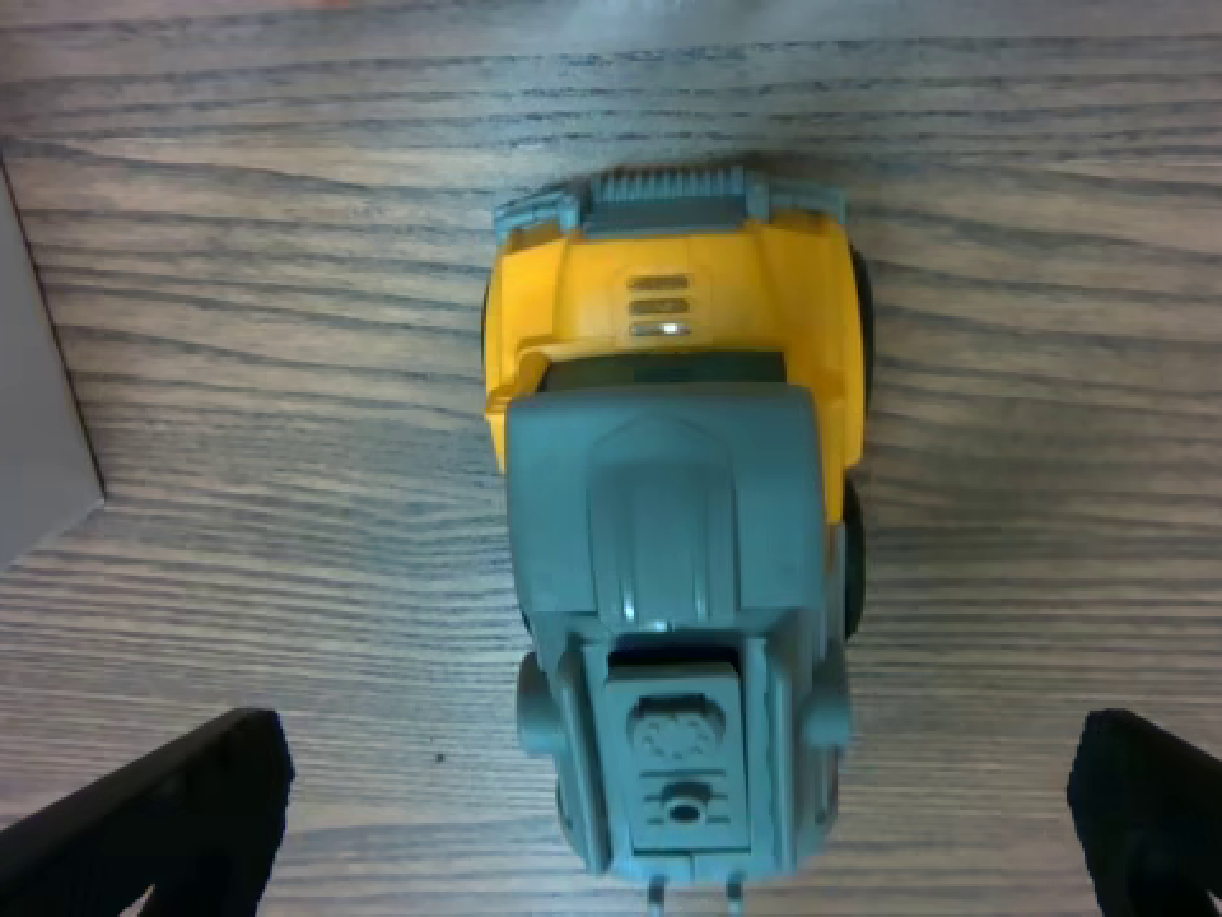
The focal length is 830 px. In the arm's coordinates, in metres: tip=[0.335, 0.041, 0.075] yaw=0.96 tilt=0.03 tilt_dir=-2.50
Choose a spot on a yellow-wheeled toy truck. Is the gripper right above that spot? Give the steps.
Yellow-wheeled toy truck: pixel (678, 314)
Going straight down, the gripper lands at: (668, 697)
Error right in the image: about 0.001 m
Error up in the image: about 0.042 m
Image right, in the arm's axes = (cos(yaw), sin(yaw)) = (cos(0.96), sin(0.96)) = (0.574, 0.819)
Image up, in the arm's axes = (-sin(yaw), cos(yaw)) = (-0.819, 0.574)
Move = error right * image right + error up * image up = 0.001 * (0.574, 0.819) + 0.042 * (-0.819, 0.574) = (-0.034, 0.025) m
New position = tip + move = (0.335, 0.041) + (-0.034, 0.025) = (0.301, 0.066) m
Length of the move = sqrt((-0.034)^2 + 0.025^2) = 0.042 m
Lined up (within 0.02 m)? 0.042 >= 0.02, so no
